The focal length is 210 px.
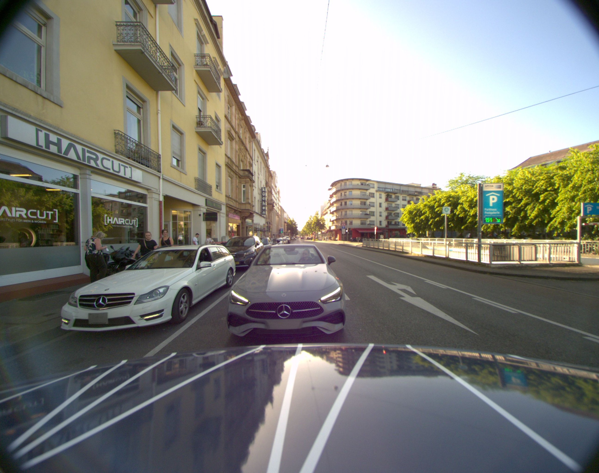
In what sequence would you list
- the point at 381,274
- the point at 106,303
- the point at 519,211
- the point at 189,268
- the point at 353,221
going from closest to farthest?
1. the point at 106,303
2. the point at 189,268
3. the point at 381,274
4. the point at 519,211
5. the point at 353,221

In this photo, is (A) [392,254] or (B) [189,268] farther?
(A) [392,254]

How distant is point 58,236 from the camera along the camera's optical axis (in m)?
9.81

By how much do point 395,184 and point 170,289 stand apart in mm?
73254

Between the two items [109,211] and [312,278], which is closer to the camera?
[312,278]

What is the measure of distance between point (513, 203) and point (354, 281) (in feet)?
72.9

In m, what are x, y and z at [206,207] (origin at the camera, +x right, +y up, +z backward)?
(-6.78, 2.26, -15.19)

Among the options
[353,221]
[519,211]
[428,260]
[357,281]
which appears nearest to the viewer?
[357,281]

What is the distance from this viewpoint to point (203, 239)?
48.3 feet

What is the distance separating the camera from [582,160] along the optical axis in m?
13.8

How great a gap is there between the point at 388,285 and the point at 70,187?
10.5 meters

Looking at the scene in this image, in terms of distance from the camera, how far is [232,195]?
21.3 metres

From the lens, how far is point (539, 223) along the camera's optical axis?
58.2 ft

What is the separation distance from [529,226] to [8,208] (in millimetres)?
36809

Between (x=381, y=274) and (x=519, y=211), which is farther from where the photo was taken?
(x=519, y=211)

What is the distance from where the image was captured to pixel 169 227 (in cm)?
1335

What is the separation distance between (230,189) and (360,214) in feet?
149

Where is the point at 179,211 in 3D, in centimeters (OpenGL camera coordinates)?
(-778, 178, -1354)

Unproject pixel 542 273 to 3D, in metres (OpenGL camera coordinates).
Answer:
(9.65, -1.39, -8.39)

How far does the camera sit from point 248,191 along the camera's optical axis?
2373 centimetres

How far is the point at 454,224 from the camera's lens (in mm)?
26498

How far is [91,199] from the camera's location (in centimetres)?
704

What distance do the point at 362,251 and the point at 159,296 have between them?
20654mm
